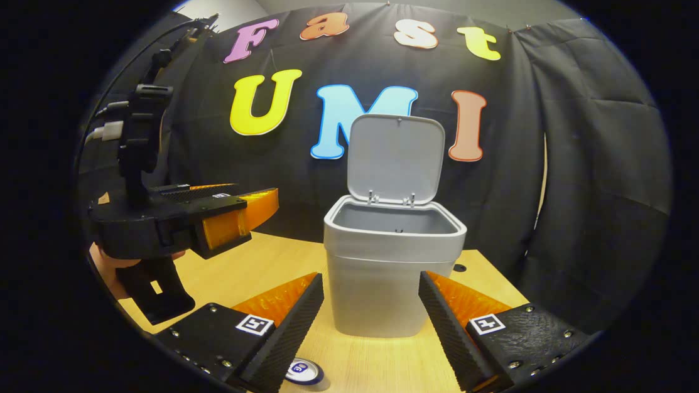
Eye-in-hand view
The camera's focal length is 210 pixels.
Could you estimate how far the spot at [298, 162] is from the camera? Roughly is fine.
The camera is 66cm from the spot at [298, 162].
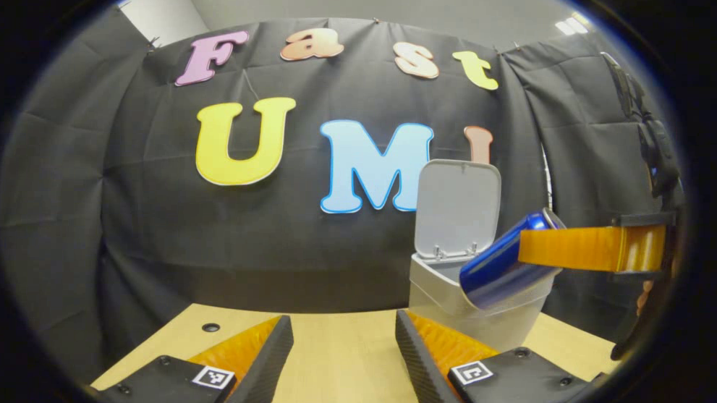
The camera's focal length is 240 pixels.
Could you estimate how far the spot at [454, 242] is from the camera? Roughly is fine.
The camera is 47cm from the spot at [454, 242].
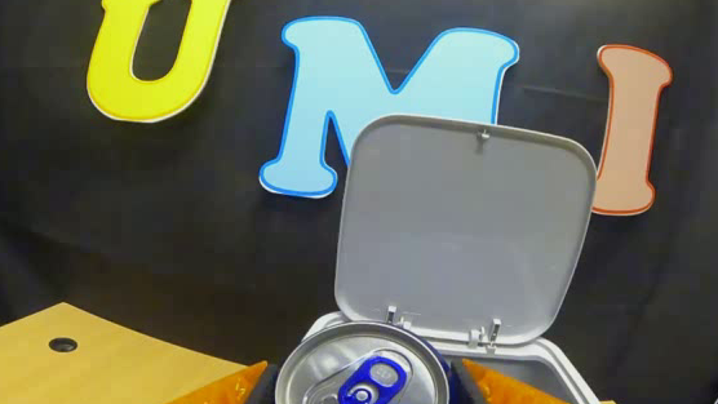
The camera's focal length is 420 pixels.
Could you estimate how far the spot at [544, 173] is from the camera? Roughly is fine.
The camera is 28cm from the spot at [544, 173].
